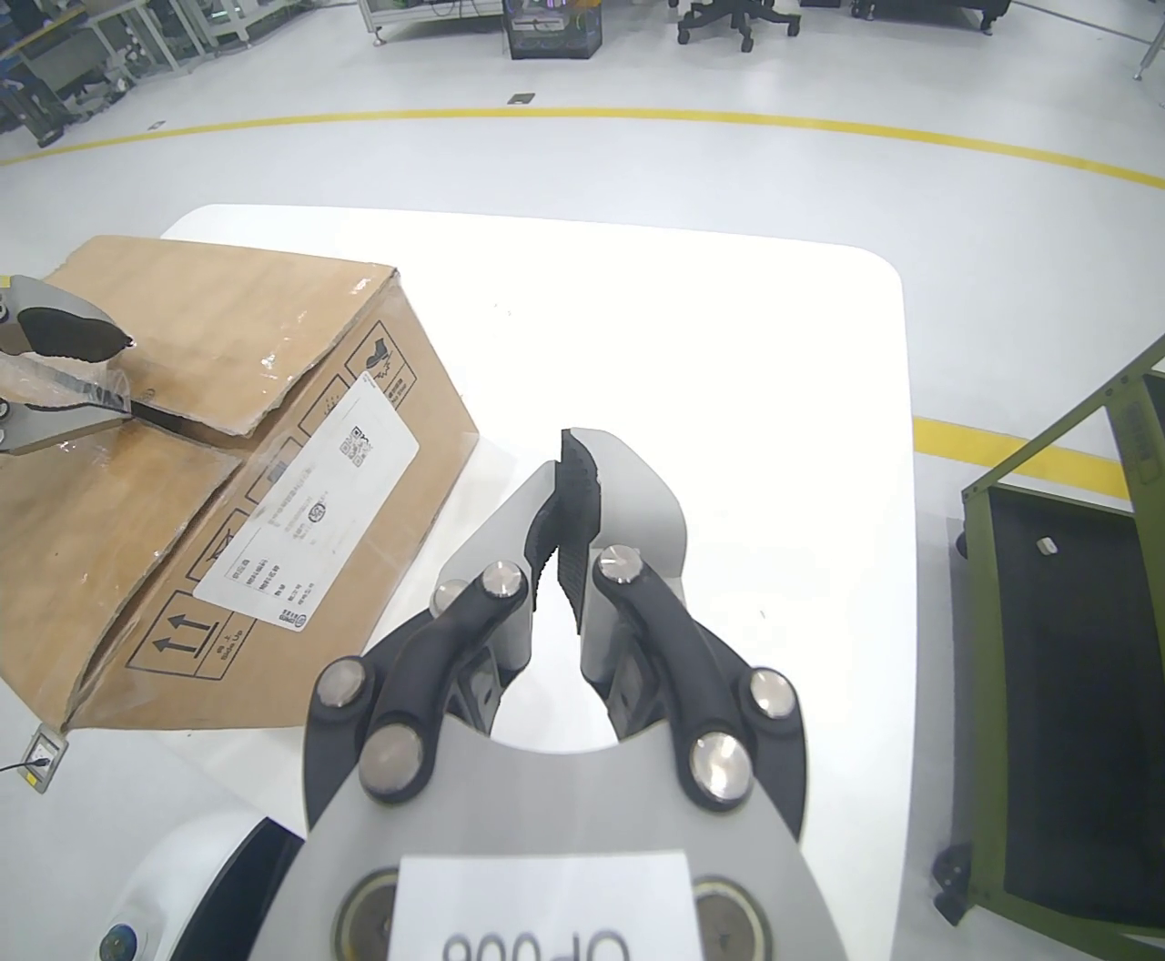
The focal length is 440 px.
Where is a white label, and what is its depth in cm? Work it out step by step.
Pixel: (277, 569)
Edges: (245, 613), (395, 410)
Apparent size = sqrt((395 - 245)**2 + (613 - 410)**2) = 252 px
Actual size ~ 12.4 cm
Depth = focal length * actual size / apparent size = 440 * 12.4 / 252 = 21.7 cm
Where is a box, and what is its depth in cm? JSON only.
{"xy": [187, 559], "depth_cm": 16.8}
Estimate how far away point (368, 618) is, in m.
0.28
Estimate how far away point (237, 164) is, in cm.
205.0
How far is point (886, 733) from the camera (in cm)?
23.6
